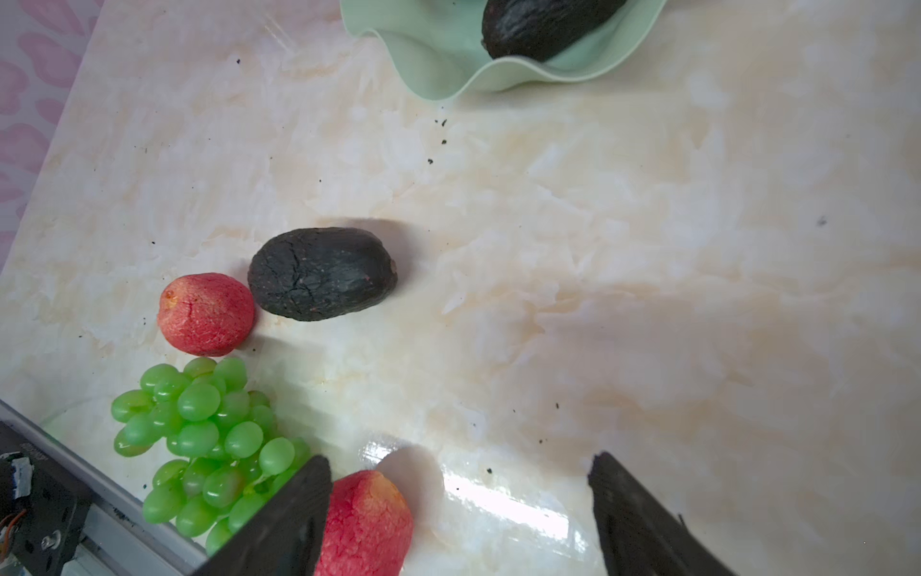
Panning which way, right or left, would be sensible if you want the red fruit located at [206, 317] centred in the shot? left
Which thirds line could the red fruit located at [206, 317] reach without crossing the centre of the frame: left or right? left
